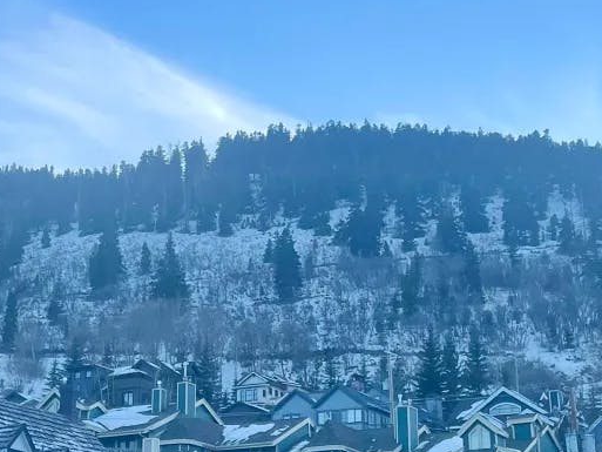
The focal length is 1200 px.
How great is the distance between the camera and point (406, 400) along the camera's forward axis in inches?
2870

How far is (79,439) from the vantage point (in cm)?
4143

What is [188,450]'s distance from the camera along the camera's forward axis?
6752 cm

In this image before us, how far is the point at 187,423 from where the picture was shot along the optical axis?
7230cm

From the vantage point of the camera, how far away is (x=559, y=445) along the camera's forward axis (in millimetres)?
76064

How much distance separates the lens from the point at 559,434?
78345 millimetres
